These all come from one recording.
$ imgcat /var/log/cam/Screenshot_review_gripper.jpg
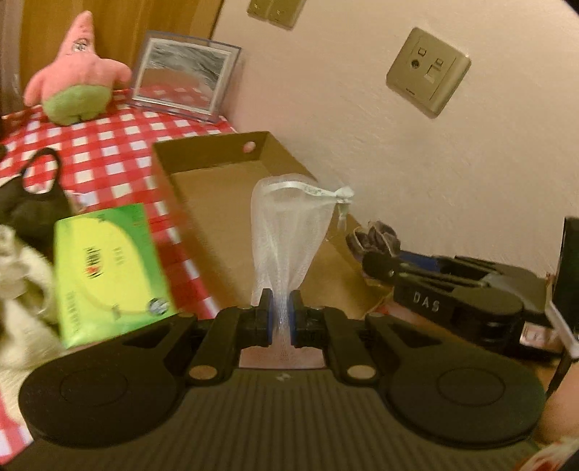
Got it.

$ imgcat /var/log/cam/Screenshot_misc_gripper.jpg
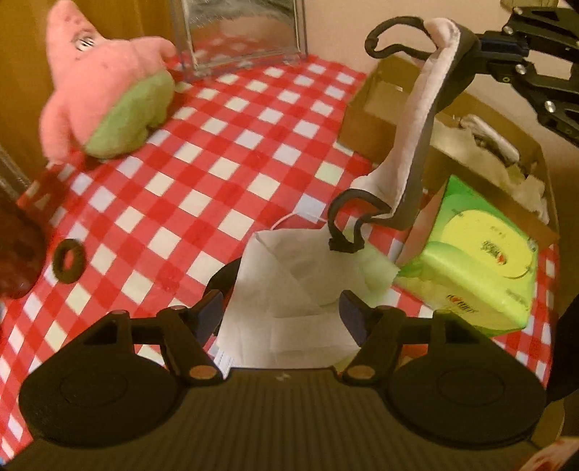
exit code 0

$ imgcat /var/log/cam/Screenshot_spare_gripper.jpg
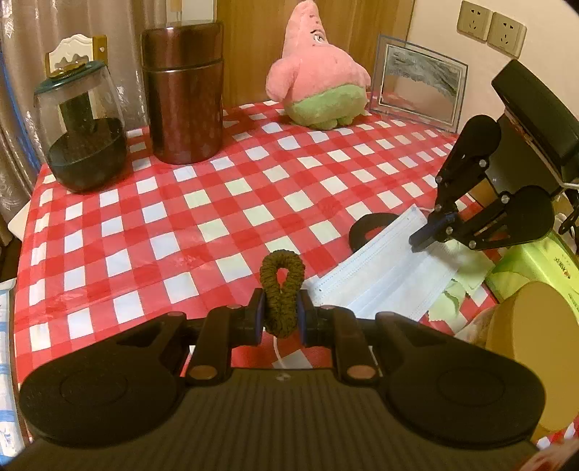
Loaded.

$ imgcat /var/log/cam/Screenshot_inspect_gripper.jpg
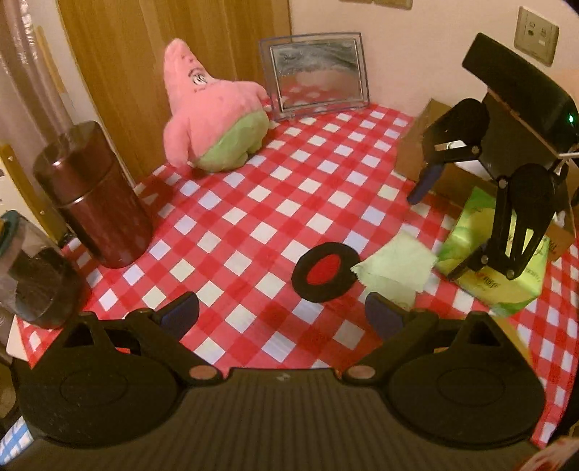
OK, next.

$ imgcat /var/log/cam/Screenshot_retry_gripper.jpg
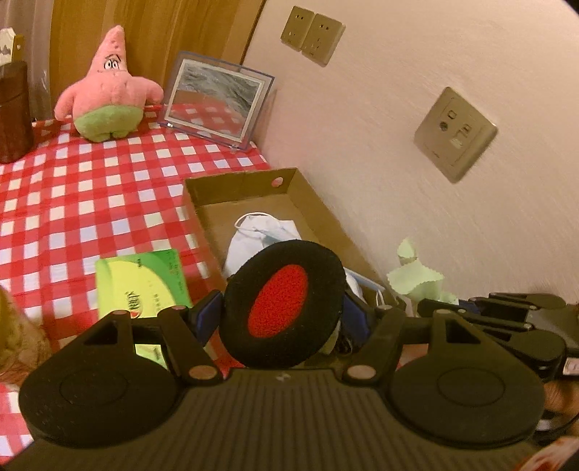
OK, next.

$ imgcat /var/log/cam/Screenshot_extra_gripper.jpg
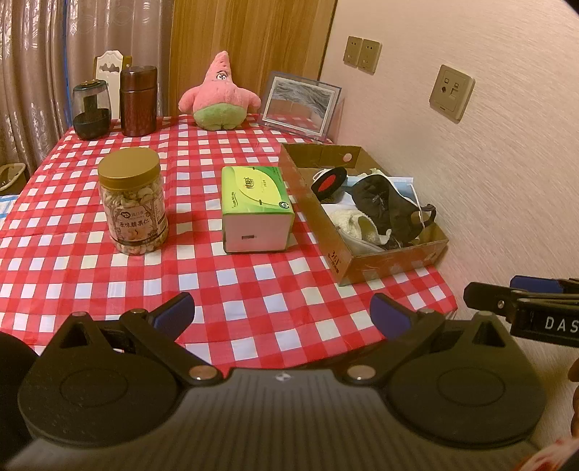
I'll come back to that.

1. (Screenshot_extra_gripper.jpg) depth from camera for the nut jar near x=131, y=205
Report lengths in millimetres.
313mm
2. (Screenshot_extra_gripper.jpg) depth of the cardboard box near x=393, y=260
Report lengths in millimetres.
376mm
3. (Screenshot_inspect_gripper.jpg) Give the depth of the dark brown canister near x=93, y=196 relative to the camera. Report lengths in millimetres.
263mm
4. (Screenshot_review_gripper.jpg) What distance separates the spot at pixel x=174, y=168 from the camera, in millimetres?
382mm
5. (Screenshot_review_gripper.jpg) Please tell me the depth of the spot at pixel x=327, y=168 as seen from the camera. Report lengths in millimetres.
400mm
